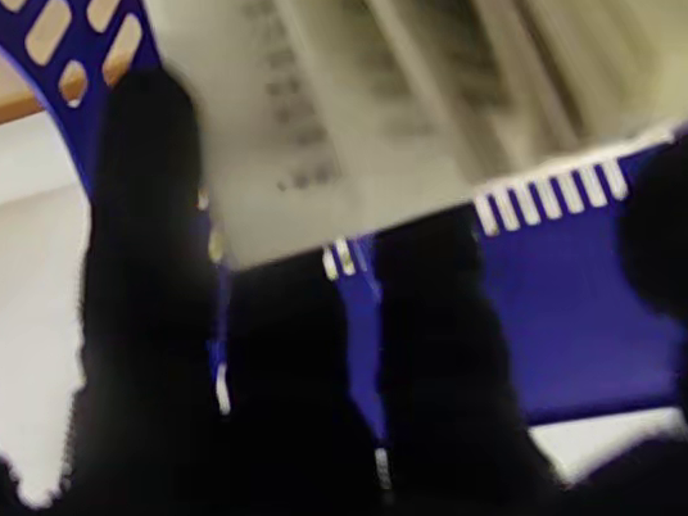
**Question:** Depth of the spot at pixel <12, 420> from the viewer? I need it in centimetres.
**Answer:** The spot at pixel <12, 420> sits about 54.1 centimetres away.

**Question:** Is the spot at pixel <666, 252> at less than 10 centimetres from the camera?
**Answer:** Yes.

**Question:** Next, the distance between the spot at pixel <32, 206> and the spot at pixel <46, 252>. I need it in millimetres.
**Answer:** 44 millimetres or so.

